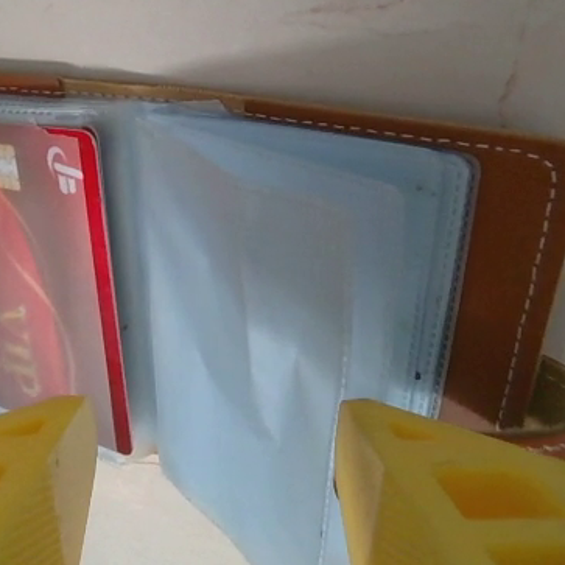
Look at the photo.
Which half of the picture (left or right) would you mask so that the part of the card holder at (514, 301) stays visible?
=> left
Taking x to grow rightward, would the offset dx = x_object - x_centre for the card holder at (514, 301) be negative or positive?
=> positive
